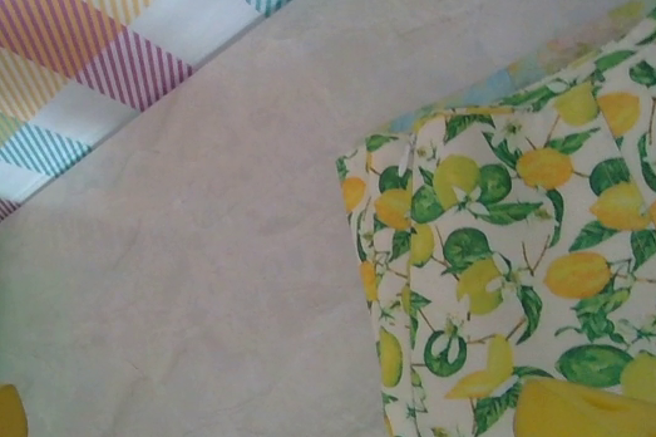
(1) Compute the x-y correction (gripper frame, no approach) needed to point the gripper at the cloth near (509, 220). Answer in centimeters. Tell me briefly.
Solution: Move 11 centimeters to the right and 2 centimeters down.
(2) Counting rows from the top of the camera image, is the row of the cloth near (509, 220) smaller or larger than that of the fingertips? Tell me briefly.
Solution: The row number is smaller for the cloth near (509, 220).
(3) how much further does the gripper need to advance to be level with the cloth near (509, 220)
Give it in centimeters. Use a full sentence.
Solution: The axial distance from the jaws to the cloth near (509, 220) is 13 centimeters.
